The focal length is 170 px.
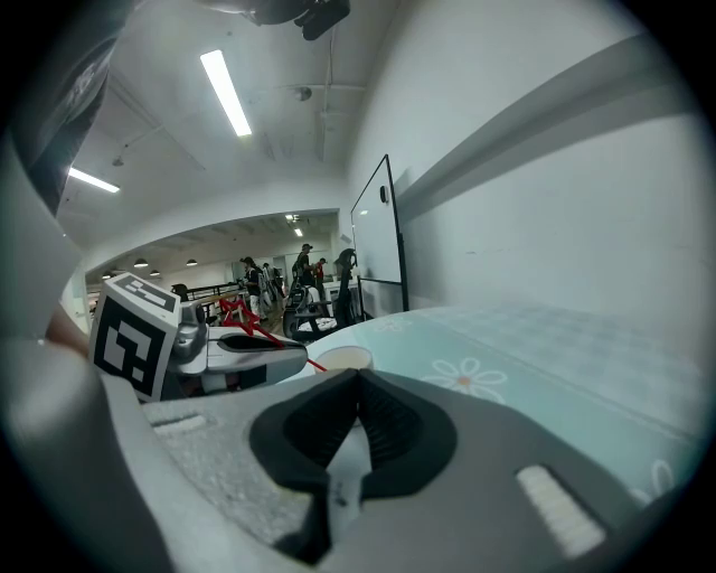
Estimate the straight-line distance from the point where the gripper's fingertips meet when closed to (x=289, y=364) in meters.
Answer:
0.076

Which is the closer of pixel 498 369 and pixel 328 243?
pixel 498 369

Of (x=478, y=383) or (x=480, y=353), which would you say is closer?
(x=478, y=383)

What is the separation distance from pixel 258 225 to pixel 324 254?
2186 mm

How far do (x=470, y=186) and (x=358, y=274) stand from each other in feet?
5.538

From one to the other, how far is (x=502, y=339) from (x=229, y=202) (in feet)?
12.922

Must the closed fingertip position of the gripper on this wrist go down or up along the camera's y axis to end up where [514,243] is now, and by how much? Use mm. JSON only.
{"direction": "up", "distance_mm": 242}

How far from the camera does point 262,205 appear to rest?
2667mm

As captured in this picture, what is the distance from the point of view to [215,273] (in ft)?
14.405

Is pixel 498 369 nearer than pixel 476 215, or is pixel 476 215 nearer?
pixel 498 369

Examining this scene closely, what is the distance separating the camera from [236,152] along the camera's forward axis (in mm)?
2185

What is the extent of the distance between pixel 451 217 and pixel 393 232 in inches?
15.28

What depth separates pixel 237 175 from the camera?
2514mm

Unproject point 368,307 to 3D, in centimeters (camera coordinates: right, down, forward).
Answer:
(17.2, 40.8, 320.6)

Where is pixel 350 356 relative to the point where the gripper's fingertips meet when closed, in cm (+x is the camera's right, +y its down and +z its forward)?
(-0.6, 5.0, 13.0)

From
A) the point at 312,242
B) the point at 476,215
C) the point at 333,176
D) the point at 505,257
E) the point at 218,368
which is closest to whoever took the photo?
the point at 218,368

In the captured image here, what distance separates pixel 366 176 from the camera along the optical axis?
1900 millimetres

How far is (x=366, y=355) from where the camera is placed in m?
0.237

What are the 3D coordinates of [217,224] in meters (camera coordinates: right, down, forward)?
(-2.688, -1.166, 2.551)

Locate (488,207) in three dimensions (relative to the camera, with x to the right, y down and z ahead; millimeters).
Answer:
(641, -390, 680)

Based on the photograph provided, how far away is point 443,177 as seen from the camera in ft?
2.989

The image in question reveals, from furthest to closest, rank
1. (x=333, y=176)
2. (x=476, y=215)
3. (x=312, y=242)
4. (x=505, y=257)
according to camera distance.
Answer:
(x=312, y=242) > (x=333, y=176) > (x=476, y=215) > (x=505, y=257)

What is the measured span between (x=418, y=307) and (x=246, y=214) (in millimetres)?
3195

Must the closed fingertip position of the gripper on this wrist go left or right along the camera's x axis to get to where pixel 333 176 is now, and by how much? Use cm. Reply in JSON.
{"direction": "left", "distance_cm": 49.2}

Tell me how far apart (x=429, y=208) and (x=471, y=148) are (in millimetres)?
557

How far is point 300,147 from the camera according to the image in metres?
2.492

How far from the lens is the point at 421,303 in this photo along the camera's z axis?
1444 millimetres
